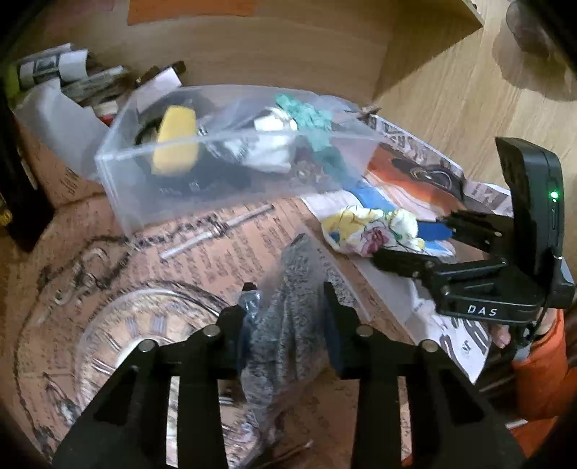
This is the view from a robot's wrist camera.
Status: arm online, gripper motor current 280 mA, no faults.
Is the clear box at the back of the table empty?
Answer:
No, there are several things inside it.
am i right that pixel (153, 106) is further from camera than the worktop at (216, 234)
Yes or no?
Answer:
yes
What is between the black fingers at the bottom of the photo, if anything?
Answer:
A crumpled, soft-looking grey item is between the fingers.
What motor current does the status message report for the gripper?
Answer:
The status message reports a gripper motor current of 280 mA.
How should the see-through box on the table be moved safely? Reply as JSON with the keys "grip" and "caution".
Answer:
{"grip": "hold it firmly by opposite sides or the rim", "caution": "keep it level so nothing falls out"}
